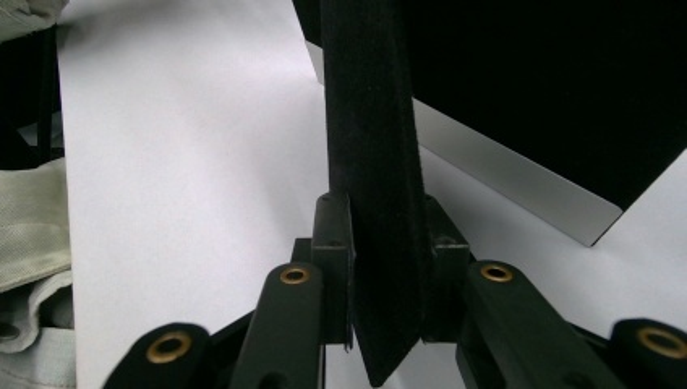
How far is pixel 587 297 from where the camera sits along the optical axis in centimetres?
12.2

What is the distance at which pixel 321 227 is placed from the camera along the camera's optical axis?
0.271ft

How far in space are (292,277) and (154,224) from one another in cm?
13.1

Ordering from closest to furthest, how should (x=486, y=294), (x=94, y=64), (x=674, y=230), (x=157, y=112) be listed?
(x=486, y=294) → (x=674, y=230) → (x=157, y=112) → (x=94, y=64)

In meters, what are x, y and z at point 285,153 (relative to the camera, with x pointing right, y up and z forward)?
(-0.029, 0.021, 0.182)

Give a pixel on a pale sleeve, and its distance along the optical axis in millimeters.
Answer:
(26, 219), 205 millimeters

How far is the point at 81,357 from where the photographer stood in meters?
0.144

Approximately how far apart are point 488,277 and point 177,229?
14.8 cm

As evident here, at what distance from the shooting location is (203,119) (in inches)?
8.19

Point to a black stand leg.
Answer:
(368, 98)

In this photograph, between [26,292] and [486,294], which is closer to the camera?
[486,294]

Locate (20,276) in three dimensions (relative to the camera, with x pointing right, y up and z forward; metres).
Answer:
(-0.165, -0.042, 0.179)

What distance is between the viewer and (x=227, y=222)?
0.166 m

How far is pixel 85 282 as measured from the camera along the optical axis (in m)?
0.163

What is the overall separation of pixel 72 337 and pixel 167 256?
0.076 m

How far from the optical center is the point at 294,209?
0.163 meters

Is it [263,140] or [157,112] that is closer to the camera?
[263,140]

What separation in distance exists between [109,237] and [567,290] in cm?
20.3

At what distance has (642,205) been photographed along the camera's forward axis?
0.136 metres
